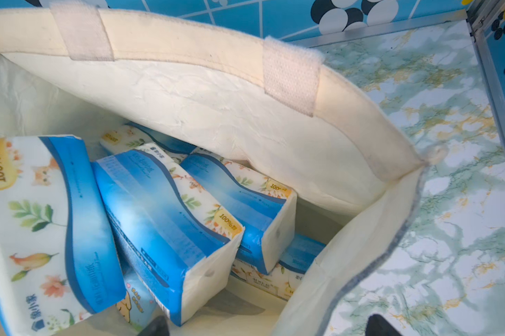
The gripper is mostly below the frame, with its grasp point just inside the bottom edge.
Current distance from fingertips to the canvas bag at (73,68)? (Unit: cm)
~23.7 centimetres
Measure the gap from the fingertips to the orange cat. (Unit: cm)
~19.7 centimetres
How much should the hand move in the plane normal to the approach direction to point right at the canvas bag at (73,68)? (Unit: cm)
left 15.8 centimetres, up 9.0 centimetres
